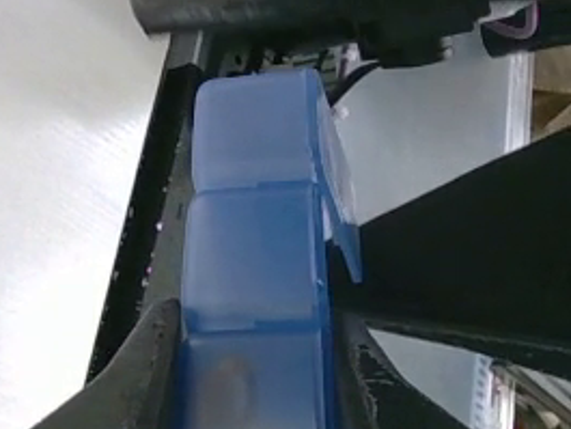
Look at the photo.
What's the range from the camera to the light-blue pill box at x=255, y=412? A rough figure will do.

5 inches

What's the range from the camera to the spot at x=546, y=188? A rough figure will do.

7 inches

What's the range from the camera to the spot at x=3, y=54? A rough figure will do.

15 inches

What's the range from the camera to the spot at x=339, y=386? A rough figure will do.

4 inches

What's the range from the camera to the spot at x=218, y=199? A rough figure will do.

6 inches

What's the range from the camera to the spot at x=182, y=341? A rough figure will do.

5 inches

